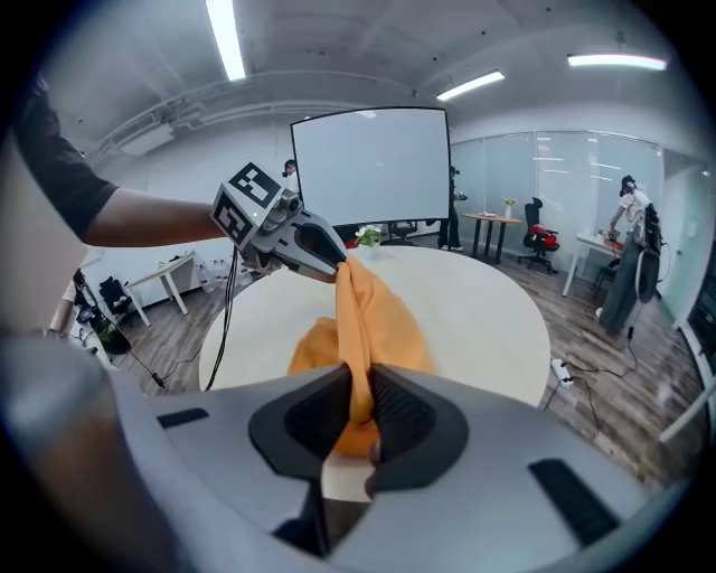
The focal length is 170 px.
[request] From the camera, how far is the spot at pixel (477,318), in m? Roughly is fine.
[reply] It's roughly 0.33 m from the lens.
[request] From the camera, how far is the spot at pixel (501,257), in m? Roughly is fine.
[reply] It's roughly 2.52 m from the lens.
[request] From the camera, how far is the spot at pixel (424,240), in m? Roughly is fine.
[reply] It's roughly 3.94 m from the lens.
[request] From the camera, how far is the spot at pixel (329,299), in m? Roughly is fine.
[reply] It's roughly 0.47 m from the lens.
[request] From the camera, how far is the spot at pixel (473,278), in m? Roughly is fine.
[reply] It's roughly 0.50 m from the lens.
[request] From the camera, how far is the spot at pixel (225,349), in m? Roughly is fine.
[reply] It's roughly 0.30 m from the lens.
